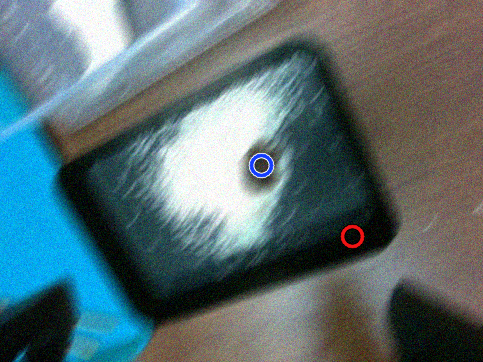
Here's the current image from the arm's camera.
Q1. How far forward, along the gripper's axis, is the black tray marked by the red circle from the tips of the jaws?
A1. About 18.9 centimeters

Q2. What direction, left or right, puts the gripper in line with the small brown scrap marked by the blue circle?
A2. Right

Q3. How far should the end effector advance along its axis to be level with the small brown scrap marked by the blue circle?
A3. About 21.5 centimeters

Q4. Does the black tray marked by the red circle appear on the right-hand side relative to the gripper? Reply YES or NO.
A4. YES

